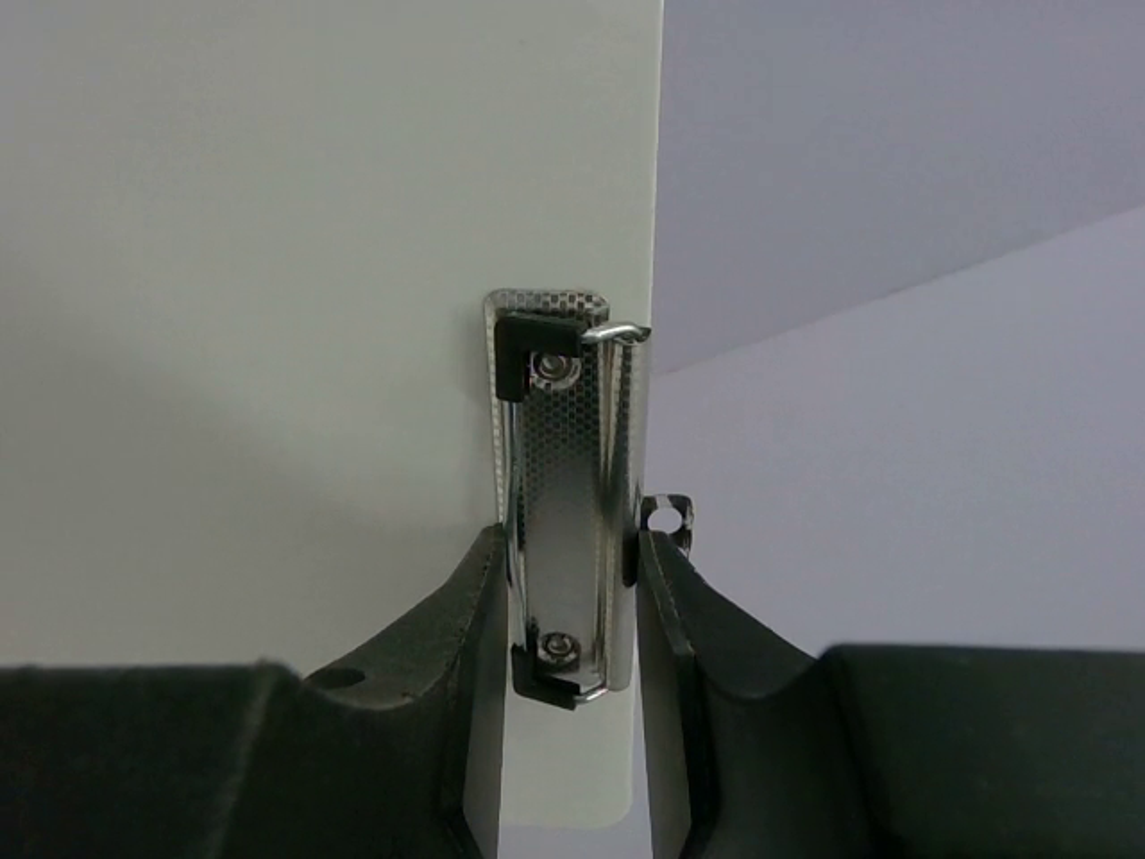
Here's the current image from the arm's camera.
**Question:** For grasp planning: is the width of the metal clip less than 4.6 centimetres? Write 1 for yes and 0 for no.
**Answer:** 1

**Question:** The metal clip is fixed in place; which horizontal direction should the white board @ (269, 204) be shifted to reach it?
**Answer:** right

**Question:** To place the metal clip at the white board @ (269, 204), would a person move it down or up in the picture?
**Answer:** up

